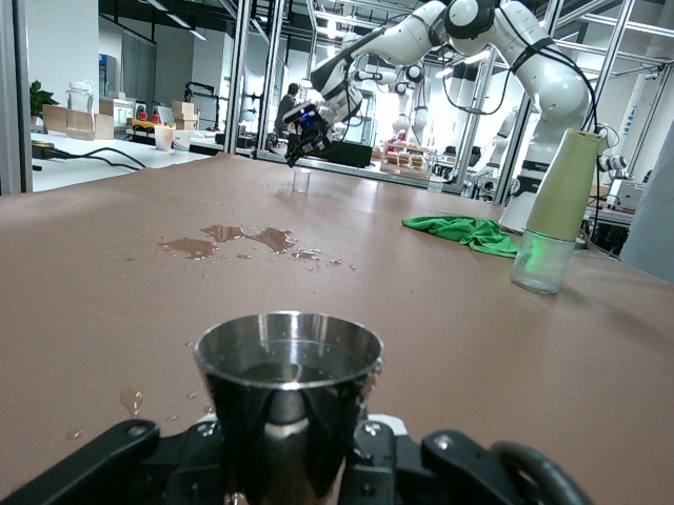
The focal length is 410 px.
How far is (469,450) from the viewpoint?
0.111 m

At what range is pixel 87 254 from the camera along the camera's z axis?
439 millimetres

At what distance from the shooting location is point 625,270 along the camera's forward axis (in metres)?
0.855

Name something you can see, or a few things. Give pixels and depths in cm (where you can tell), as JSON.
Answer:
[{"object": "crumpled green cloth", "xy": [462, 233], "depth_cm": 85.6}, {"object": "shiny metal cup", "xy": [286, 379]}, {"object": "glass", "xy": [302, 182]}, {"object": "tall pale-green bottle", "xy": [556, 205], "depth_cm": 57.3}]

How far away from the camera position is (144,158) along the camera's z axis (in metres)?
1.297

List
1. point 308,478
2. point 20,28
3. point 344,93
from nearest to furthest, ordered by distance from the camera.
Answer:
point 308,478, point 20,28, point 344,93

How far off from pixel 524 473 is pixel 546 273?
559 mm

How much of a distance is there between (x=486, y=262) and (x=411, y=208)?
1.569 ft

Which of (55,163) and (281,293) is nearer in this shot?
(281,293)

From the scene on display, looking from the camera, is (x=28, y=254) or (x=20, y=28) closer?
(x=28, y=254)

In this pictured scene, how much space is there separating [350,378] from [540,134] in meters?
1.121

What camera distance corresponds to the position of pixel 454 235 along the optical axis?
0.857 meters

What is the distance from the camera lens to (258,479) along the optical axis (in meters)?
0.088

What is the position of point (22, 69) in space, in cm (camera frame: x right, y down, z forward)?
(-40.3, -23.8, 51.5)

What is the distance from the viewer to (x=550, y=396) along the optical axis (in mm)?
330

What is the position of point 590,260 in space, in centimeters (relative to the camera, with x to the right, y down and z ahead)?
(55.7, 0.8, 90.3)

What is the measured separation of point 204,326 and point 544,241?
48.4 cm

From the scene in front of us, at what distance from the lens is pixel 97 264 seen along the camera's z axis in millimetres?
417
